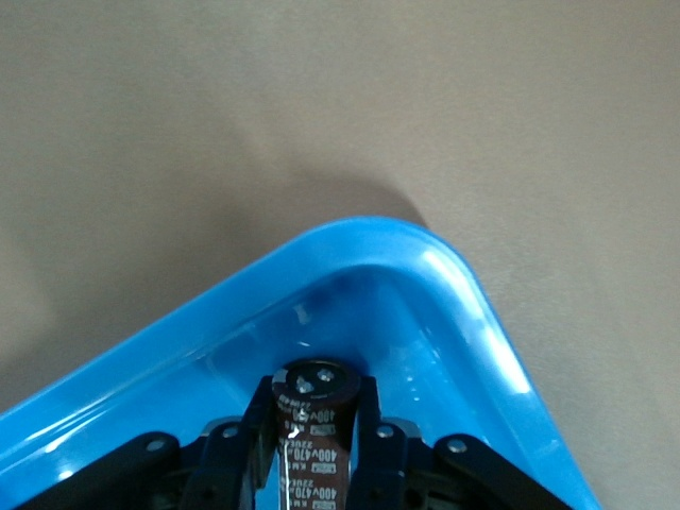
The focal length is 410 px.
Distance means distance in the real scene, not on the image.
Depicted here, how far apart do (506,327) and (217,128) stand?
0.412ft

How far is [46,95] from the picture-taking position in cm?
13.2

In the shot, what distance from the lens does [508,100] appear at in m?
0.132

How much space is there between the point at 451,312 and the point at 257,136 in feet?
0.274

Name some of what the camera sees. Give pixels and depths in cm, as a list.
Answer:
- electrolytic capacitor [313, 426]: 12.6 cm
- blue tray [468, 308]: 11.8 cm

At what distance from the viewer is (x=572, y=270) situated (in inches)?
5.84

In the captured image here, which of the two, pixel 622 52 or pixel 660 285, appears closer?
pixel 622 52

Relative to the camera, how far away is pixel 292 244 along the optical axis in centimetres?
11.4

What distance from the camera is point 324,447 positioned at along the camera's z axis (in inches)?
5.03

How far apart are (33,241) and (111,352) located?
2.24 inches

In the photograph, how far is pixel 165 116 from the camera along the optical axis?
0.439ft

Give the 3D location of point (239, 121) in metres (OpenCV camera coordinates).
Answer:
(-0.034, -0.045, 0.134)

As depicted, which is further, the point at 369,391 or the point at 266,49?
the point at 369,391

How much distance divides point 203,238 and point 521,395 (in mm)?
117

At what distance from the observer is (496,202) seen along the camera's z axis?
14.1 cm

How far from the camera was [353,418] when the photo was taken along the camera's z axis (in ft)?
0.435

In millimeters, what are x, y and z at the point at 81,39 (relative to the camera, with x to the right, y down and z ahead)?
(-82, -68, 127)
